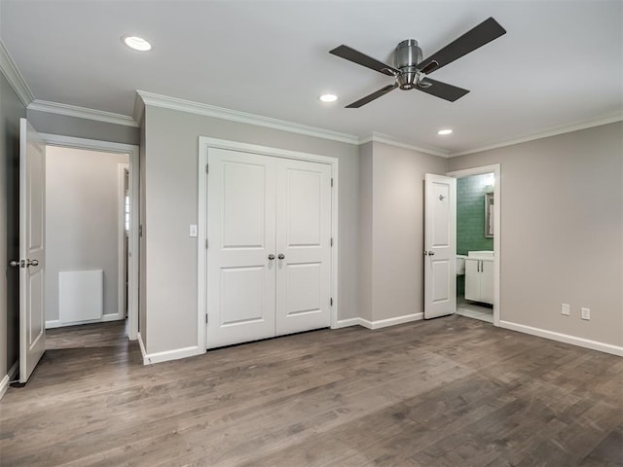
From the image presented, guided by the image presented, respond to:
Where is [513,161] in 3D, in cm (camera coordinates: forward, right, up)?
(413, 255, 90)

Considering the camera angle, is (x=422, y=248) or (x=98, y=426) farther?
(x=422, y=248)

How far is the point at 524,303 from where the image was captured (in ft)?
13.2

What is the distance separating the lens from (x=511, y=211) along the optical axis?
4.14 meters

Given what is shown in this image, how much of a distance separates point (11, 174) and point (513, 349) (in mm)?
4842

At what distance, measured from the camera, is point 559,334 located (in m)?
3.69

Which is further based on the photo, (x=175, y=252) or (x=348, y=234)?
(x=348, y=234)

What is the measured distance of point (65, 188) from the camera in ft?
14.0

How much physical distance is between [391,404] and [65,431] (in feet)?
6.74

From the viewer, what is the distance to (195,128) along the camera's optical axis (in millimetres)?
3148

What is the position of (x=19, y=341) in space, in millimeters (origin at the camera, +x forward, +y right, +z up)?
(2551, -2277, -848)

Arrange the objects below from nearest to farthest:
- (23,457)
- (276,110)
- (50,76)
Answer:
(23,457), (50,76), (276,110)

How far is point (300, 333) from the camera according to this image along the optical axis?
3.85 metres

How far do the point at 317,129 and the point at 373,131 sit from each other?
68 cm

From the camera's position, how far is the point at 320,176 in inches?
156

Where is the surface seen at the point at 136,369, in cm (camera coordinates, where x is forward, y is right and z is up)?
(283, -151, -118)

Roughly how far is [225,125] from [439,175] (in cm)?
307

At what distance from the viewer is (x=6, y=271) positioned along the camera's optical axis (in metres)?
2.48

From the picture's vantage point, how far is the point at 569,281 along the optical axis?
11.9 ft

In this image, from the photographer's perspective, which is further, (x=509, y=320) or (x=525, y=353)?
(x=509, y=320)

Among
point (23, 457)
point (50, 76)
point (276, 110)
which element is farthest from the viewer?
point (276, 110)

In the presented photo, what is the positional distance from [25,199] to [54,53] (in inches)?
43.2

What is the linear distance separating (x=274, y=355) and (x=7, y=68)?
10.1 feet
